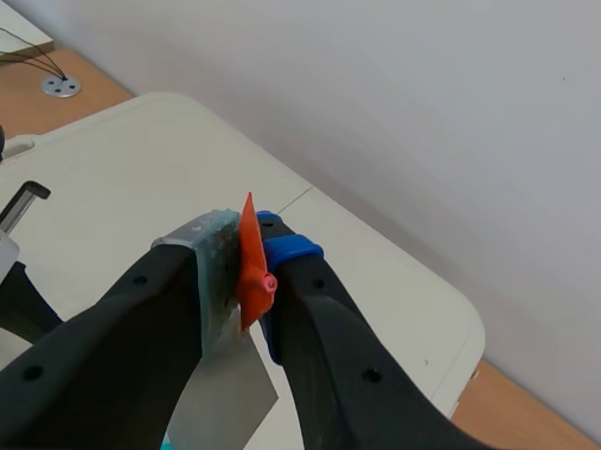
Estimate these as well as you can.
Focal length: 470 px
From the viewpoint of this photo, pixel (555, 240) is 58.8cm away.
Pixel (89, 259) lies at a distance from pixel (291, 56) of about 41.3cm.
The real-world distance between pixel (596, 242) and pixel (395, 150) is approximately 27.3cm.
